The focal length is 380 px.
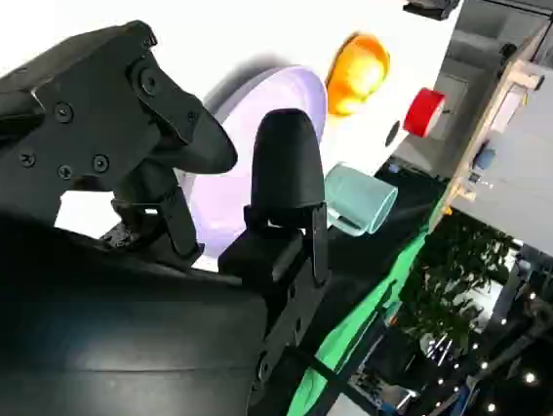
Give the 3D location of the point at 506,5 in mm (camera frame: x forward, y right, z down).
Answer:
(2280, 1374, -1211)

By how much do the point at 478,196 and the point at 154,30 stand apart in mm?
2696

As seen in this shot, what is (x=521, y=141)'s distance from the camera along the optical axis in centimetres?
216.0

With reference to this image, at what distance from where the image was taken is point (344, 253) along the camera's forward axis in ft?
3.473

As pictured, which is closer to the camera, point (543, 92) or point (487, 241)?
point (543, 92)

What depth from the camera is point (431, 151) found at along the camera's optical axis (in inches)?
92.68

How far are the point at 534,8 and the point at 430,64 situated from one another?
208.2 centimetres

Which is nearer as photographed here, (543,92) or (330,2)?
(330,2)

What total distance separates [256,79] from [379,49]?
8.19 inches

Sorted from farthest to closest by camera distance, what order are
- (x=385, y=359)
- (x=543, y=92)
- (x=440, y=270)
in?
(x=440, y=270) → (x=385, y=359) → (x=543, y=92)

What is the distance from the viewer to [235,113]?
30.8 centimetres

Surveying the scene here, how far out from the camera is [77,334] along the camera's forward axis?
0.054 meters

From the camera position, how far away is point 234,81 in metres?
0.303

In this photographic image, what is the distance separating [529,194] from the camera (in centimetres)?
232.5

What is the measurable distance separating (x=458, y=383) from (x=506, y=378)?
0.763 meters

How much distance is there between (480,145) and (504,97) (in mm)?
308

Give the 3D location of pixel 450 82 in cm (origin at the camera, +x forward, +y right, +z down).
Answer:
(219.0, 99.4, -71.9)

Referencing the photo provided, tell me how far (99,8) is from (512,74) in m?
2.179

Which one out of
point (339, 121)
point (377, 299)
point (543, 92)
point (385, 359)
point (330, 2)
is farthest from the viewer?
point (385, 359)

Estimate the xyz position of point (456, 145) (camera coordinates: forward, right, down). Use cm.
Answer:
(226.3, 106.7, -36.7)

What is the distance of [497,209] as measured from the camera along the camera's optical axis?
98.57 inches

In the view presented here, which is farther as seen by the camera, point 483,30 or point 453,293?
point 453,293

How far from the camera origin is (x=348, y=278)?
1.009 meters
